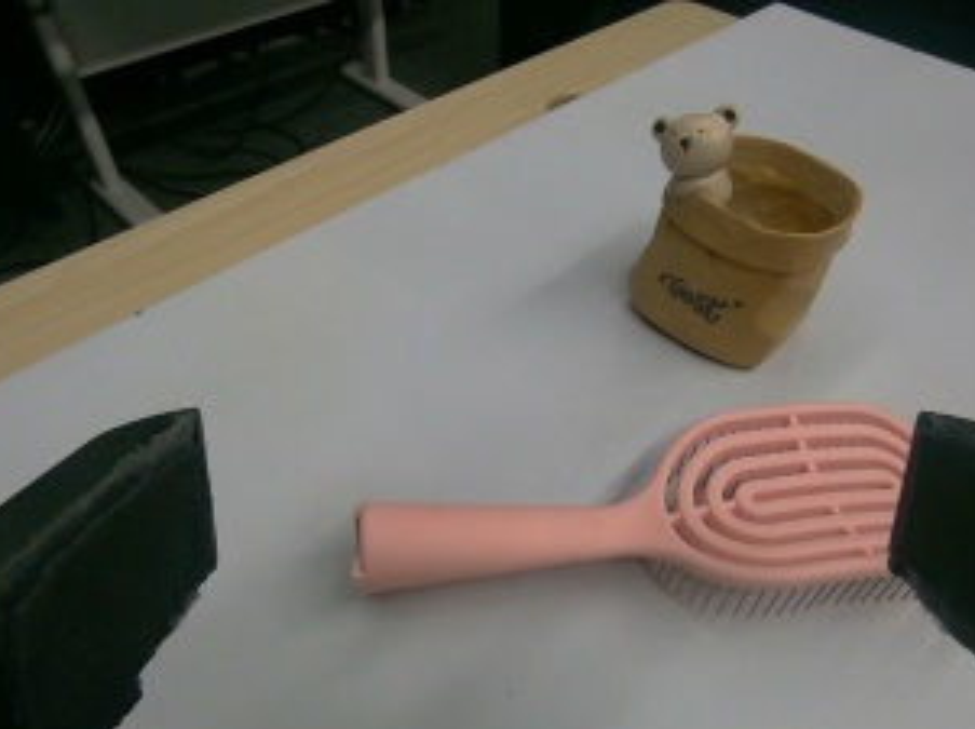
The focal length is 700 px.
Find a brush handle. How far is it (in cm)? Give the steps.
Position in the image: (425, 542)
Edges: (357, 547), (649, 547)
Size in the image = 649 - 357 = 292 px
True size ≈ 9.7 cm
Distance from the camera = focal length * true size / size in the image = 700 * 9.7 / 292 = 23.3 cm
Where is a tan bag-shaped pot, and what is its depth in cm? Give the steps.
Position in the image: (730, 270)
Edges: (687, 346), (794, 149)
Size in the image = sqrt((794 - 687)^2 + (346 - 149)^2) = 224 px
True size ≈ 9.7 cm
Distance from the camera = focal length * true size / size in the image = 700 * 9.7 / 224 = 30.3 cm
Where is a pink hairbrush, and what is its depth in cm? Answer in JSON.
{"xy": [762, 510], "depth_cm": 23.7}
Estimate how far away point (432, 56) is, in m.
2.038
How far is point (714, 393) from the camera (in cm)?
31.4
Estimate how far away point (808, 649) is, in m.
0.237
